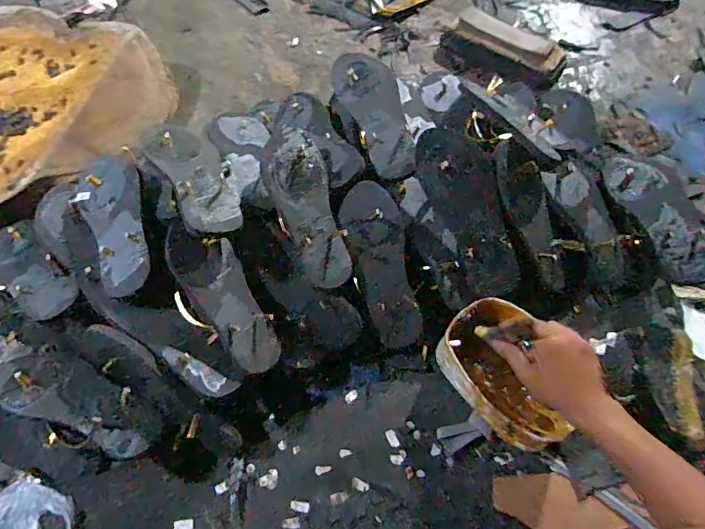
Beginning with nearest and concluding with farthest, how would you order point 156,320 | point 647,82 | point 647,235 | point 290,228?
point 156,320 → point 290,228 → point 647,235 → point 647,82

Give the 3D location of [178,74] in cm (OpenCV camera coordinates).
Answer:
(-34.5, -37.6, 91.9)

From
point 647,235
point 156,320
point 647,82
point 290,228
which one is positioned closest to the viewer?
point 156,320

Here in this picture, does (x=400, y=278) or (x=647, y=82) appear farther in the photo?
(x=647, y=82)

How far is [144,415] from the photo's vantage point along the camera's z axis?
0.61 meters

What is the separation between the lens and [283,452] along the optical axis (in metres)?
0.63

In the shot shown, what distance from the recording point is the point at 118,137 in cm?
73.9

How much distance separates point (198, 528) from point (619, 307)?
673 millimetres

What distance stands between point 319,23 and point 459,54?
304 millimetres

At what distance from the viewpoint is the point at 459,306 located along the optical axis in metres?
0.67

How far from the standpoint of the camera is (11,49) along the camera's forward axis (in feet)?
2.92

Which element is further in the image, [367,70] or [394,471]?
[367,70]

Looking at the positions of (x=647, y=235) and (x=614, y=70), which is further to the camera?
(x=614, y=70)

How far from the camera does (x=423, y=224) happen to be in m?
0.68

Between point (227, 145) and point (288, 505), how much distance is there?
0.51 m

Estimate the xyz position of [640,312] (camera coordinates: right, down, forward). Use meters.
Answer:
(0.442, 0.074, 0.712)

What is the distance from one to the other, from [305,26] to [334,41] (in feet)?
0.26

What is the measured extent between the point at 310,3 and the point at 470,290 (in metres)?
0.76

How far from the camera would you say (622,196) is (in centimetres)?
76.2

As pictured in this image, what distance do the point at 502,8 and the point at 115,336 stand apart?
1041 millimetres

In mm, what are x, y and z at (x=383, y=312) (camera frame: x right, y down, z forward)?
(45, 71, 677)

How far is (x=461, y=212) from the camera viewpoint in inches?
26.21

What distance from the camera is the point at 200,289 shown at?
60.6 cm
